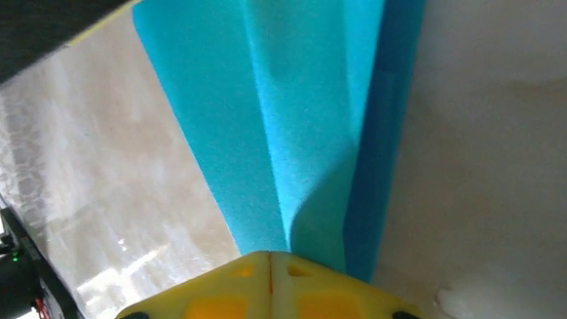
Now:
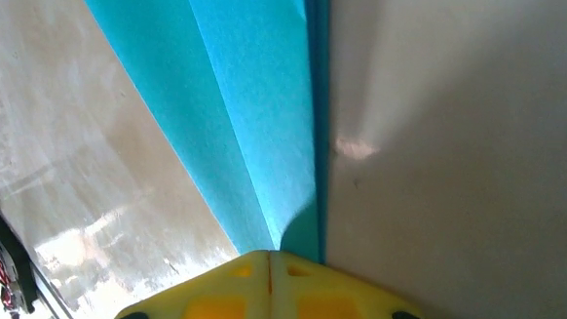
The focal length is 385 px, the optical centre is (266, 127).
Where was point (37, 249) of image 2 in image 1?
[88, 303]
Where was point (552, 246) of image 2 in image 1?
out of view
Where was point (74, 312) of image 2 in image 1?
out of view
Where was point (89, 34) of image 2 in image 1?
[181, 143]
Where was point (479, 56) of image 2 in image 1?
out of view
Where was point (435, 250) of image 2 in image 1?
out of view
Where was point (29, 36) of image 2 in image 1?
[106, 122]
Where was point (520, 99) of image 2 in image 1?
out of view
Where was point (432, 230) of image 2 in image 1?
out of view
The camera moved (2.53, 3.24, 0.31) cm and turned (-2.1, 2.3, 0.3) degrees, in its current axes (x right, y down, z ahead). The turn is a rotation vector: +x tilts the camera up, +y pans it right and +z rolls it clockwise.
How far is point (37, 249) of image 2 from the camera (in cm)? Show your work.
Match in image 1: (88, 303)
Lens distortion: small
Without the rotation = (88, 303) rotated by (2.1, -2.3, -0.3) degrees = (73, 290)
Parallax in y = 290 − 249 = 41 px
Pixels from centre = 290 − 127 = 163 px
Depth = (focal length × move down − pixels from centre × move ahead) ÷ parallax = (385 × 3.24 − 163 × 0.31) ÷ 41 = (1247.4 − 50.53) ÷ 41 = 1196.87 ÷ 41 = 29.2 cm
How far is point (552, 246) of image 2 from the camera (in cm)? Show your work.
Match in image 1: out of view, so can't triangulate
Depth ≈ 5.2 cm
